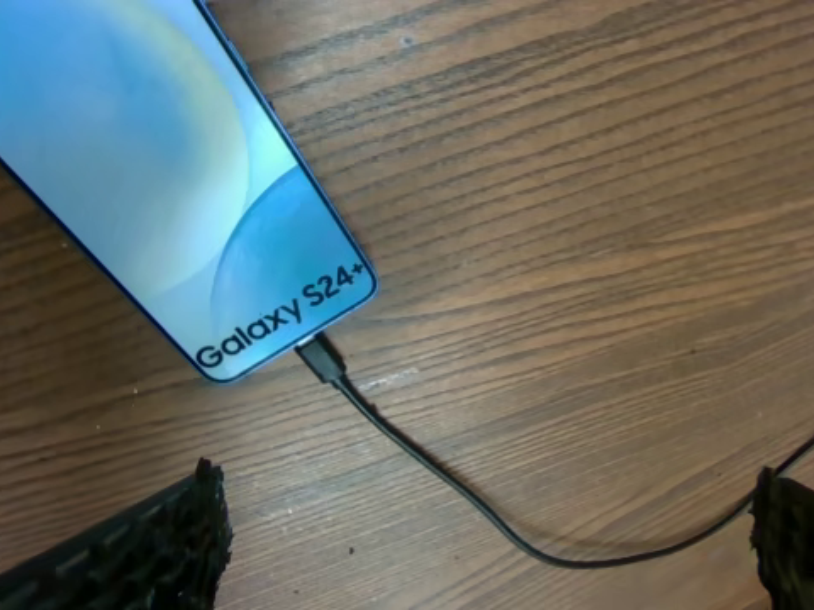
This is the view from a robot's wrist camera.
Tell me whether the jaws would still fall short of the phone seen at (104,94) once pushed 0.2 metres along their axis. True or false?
false
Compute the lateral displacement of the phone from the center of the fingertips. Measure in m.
0.114 metres to the left
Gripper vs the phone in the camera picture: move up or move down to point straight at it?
up
